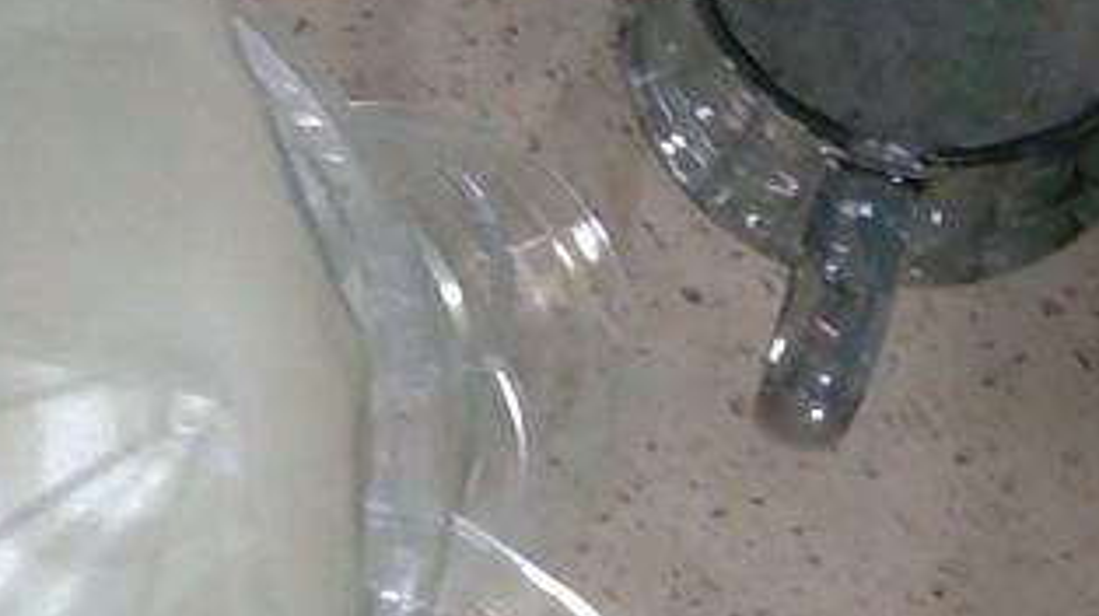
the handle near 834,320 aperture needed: 1.5 cm
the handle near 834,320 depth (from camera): 19.9 cm
